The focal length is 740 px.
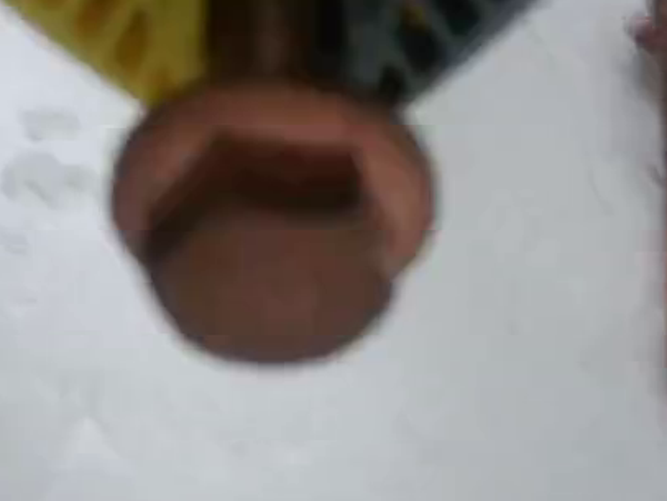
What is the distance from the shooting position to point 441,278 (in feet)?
0.893

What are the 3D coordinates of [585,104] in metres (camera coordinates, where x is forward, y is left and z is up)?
(0.261, -0.087, 0.050)

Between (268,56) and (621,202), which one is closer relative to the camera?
(268,56)

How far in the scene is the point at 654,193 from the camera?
0.259m

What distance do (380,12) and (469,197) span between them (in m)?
0.199

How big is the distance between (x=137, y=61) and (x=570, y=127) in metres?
0.212

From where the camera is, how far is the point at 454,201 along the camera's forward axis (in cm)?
27.0

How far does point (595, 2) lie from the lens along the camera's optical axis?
259mm

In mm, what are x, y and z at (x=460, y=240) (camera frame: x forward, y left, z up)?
(270, -46, 3)

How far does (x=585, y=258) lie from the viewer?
0.264 metres

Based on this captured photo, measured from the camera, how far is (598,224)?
26.2 centimetres

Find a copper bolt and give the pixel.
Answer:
(270, 217)

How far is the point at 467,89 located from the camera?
0.875 ft

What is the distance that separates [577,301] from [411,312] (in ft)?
0.191

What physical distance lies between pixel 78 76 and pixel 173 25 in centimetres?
23.6

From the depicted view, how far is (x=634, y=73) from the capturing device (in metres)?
0.258
